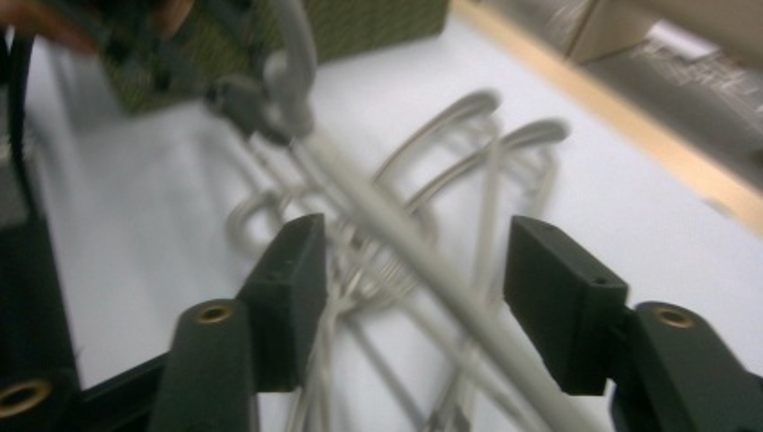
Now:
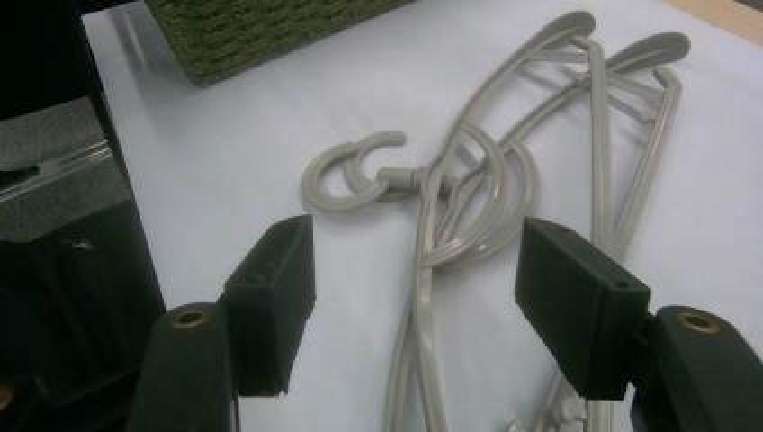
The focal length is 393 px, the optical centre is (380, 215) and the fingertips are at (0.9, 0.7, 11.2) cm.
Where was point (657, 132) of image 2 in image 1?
[537, 202]
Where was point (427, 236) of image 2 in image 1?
[335, 284]
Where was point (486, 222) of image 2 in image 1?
[390, 272]
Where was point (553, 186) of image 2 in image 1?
[449, 244]
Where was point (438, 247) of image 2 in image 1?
[346, 294]
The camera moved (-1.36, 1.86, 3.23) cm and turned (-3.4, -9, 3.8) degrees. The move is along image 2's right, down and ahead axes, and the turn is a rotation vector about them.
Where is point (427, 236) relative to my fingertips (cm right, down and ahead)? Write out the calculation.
Match in image 1: (335, 284)
Lens distortion: small
With the camera's turn undone = (335, 284) rotated by (3.4, 9, -3.8) degrees = (401, 261)
Disparity in x = 401 - 427 = -26 px
Pixels from centre = 401 - 380 = 21 px
Depth = (focal length * move right - pixels from centre * move ahead) / disparity = (393 * (-1.36) - 21 * 3.23) / (-26) = (-534.48 - 67.83) / (-26) = -602.31 / (-26) = 23.2 cm
Right of the camera = (x - centre x) * depth / focal length = (427 - 380) * 23.2 / 393 = 2.8 cm
Down from the camera = (y - centre y) * depth / focal length = (236 - 215) * 23.2 / 393 = 1.2 cm
Offset = (right, down, depth) - fingertips = (2.8, 1.2, 23.2) - (0.9, 0.7, 11.2) = (1.9, 0.5, 12.0) cm
Would the fingertips close on that exact spot? no
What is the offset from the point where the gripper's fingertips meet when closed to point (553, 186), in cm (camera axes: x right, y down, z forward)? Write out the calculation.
Match in image 1: (449, 244)
Lens distortion: small
With the camera's turn undone = (449, 244) rotated by (3.4, 9, -3.8) degrees = (516, 214)
Disparity in x = 516 - 553 = -37 px
Pixels from centre = 516 - 380 = 136 px
Depth = (focal length * move right - pixels from centre * move ahead) / disparity = (393 * (-1.36) - 136 * 3.23) / (-37) = (-534.48 - 439.28) / (-37) = -973.76 / (-37) = 26.3 cm
Right of the camera = (x - centre x) * depth / focal length = (553 - 380) * 26.3 / 393 = 11.6 cm
Down from the camera = (y - centre y) * depth / focal length = (186 - 215) * 26.3 / 393 = -1.9 cm
Offset = (right, down, depth) - fingertips = (11.6, -1.9, 26.3) - (0.9, 0.7, 11.2) = (10.7, -2.6, 15.1) cm
Would the fingertips close on that exact spot? no
